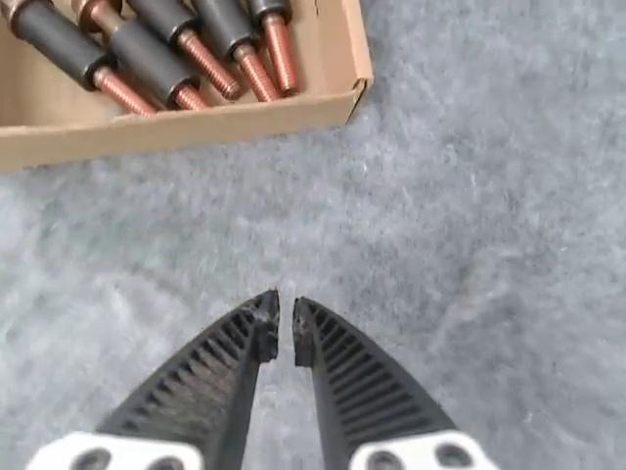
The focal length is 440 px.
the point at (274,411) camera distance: 17 centimeters
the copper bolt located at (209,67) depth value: 19 centimeters
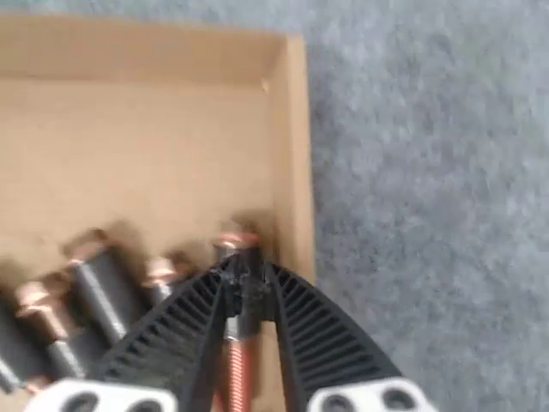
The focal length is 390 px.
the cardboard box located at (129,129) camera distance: 17 centimeters
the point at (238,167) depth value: 17 centimeters
